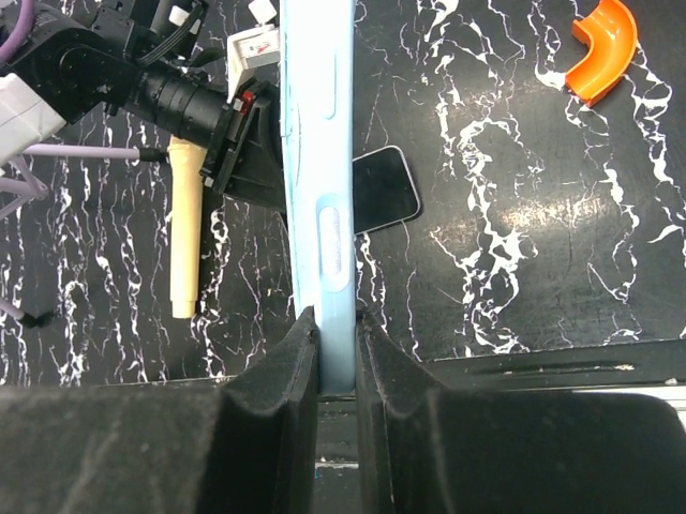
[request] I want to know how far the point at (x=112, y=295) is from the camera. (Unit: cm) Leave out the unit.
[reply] 59.0
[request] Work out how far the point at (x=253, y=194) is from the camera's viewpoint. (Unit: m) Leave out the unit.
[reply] 0.426
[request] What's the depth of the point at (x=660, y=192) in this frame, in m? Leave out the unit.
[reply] 0.329
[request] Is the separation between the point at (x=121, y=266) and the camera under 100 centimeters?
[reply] yes
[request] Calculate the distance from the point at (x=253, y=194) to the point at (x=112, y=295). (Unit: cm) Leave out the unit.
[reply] 31.0
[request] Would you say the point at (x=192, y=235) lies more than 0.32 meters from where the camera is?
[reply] yes
